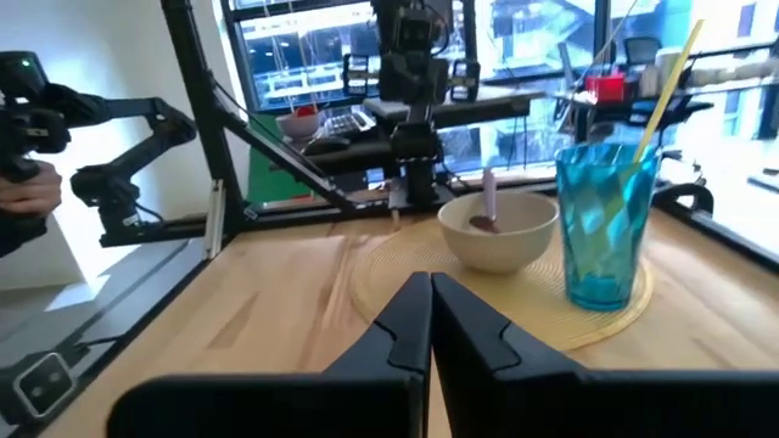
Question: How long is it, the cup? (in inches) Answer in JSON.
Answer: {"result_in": 6.7}

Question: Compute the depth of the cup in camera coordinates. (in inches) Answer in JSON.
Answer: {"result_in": 14.3}

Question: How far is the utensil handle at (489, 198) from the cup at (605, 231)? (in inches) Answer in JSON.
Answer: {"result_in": 7.6}

